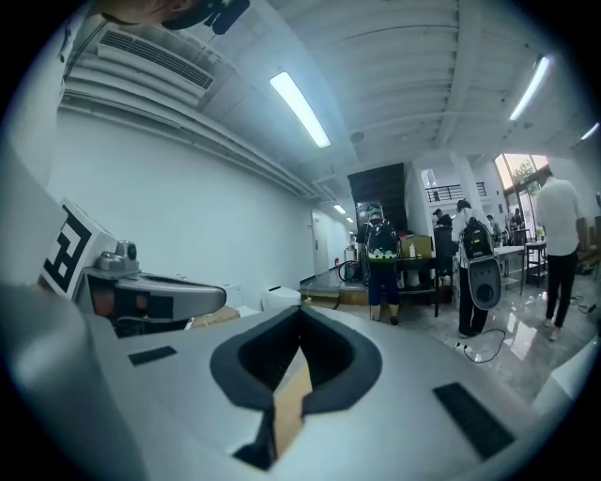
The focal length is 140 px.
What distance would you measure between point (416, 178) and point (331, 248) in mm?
3790

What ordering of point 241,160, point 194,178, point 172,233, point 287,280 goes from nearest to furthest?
point 172,233, point 194,178, point 241,160, point 287,280

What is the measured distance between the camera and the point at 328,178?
9.068 ft

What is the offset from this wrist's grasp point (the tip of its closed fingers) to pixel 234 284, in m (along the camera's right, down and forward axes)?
(-0.823, 0.513, 1.550)

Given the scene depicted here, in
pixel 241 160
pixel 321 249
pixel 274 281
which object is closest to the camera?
pixel 241 160

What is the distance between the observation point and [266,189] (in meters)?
2.565

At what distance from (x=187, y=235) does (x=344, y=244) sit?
675.1 centimetres

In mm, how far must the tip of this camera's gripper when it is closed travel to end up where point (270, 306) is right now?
2134

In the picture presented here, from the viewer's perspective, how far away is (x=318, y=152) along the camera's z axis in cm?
232.8

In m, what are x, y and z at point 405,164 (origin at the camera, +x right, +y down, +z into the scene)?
(2.292, -1.627, 2.472)

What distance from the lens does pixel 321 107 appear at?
54.82 inches

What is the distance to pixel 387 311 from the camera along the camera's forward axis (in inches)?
74.31

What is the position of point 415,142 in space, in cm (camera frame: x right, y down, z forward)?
(206.6, -174.0, 182.3)

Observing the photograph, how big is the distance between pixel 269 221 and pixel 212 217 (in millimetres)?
1098

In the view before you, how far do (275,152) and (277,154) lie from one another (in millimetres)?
68

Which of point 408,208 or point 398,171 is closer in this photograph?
point 398,171

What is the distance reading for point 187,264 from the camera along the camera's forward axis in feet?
4.192

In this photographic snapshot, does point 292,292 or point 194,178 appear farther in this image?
point 292,292

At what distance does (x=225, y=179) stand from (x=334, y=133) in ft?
5.808

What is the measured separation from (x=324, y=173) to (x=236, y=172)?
193.6cm

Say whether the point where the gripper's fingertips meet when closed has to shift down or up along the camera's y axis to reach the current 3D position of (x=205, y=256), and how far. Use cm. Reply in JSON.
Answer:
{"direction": "down", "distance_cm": 15.1}

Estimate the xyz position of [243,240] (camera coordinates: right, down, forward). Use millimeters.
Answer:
(-823, 23, 1991)

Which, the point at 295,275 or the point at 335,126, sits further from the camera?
the point at 295,275

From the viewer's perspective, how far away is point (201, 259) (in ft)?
4.678

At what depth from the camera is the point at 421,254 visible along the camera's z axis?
1.857 m

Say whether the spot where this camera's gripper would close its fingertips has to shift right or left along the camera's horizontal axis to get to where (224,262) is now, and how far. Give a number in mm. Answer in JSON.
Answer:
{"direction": "left", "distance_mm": 954}

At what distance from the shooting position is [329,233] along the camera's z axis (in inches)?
211.13
